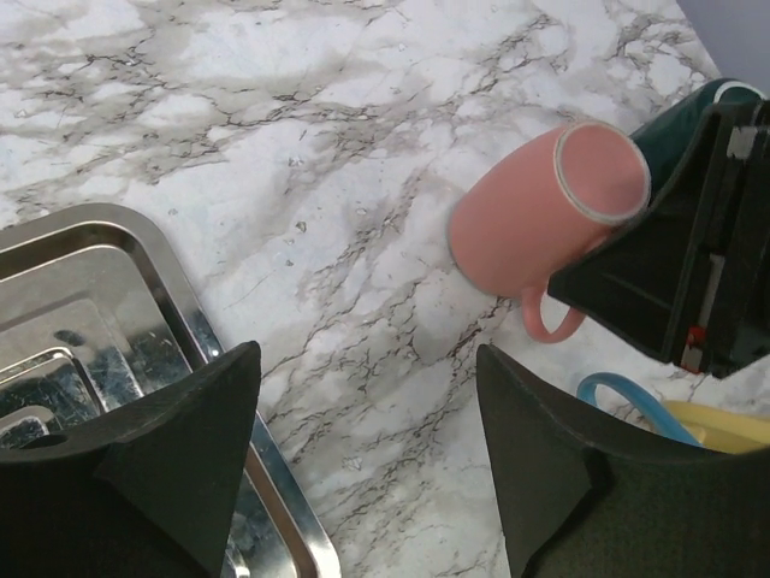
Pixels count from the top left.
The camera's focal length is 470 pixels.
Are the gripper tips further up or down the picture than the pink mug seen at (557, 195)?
down

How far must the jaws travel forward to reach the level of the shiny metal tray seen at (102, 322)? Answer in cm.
6.7 cm

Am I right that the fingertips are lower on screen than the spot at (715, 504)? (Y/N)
N

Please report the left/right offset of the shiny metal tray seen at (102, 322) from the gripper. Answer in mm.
left by 145 mm

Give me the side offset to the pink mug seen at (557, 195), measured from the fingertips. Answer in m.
right by 0.088 m

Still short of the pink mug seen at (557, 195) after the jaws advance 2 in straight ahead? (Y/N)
Y

